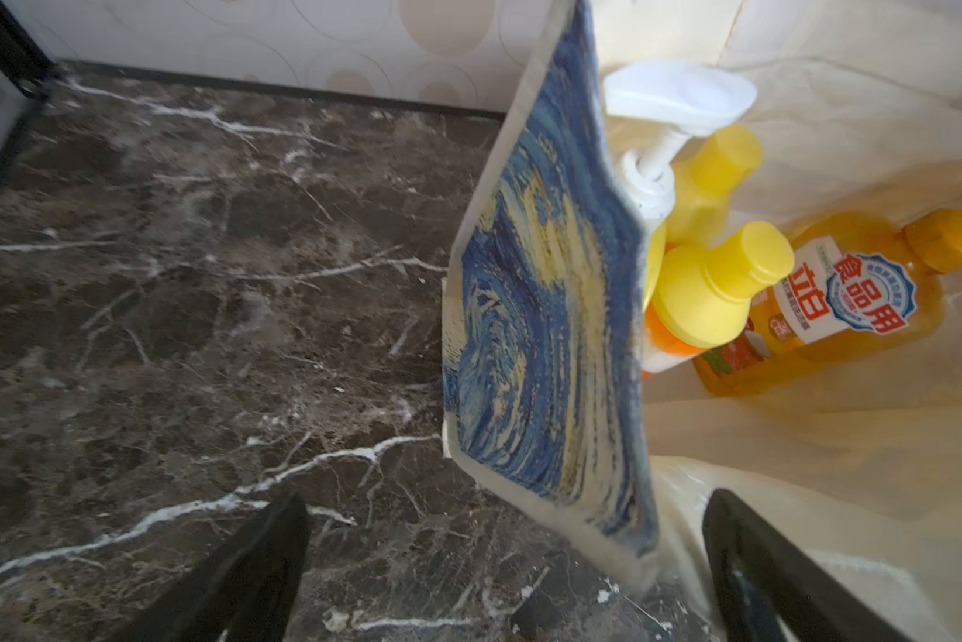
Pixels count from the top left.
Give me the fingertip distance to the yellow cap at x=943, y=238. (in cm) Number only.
31.7

